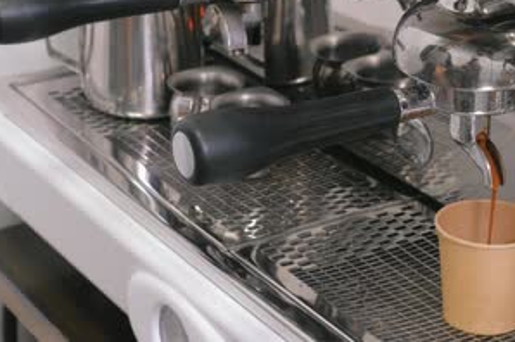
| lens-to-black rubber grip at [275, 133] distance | 117.0 cm |
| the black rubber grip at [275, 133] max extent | 12.6 cm |
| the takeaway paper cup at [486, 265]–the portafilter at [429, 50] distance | 12.0 cm |
